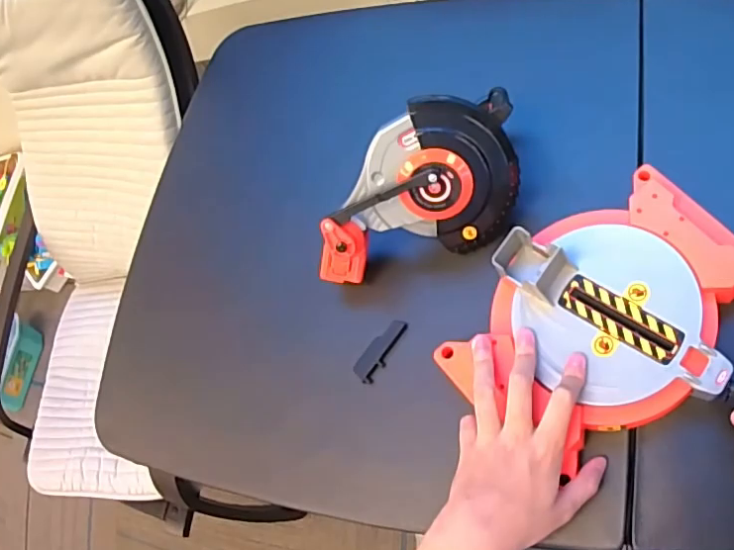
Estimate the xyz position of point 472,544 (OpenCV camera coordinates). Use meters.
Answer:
(0.058, 0.178, 0.373)

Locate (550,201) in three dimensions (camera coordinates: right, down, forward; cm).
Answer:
(16.5, -6.6, 53.0)

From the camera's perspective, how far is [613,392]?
0.41 m

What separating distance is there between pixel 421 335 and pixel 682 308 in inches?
8.91

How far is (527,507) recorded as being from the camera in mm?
383

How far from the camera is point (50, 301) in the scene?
1.57 meters

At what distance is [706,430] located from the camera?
1.338 feet

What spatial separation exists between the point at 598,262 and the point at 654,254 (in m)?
0.04

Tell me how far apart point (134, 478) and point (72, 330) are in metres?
0.36

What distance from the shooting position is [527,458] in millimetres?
399

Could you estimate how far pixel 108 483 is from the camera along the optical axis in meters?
0.94

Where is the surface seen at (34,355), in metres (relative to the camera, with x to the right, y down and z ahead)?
(-0.910, 0.216, 1.446)

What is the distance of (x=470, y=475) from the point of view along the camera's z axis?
408mm

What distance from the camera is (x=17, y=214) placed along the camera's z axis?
147.8 cm

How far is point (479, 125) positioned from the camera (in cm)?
49.2
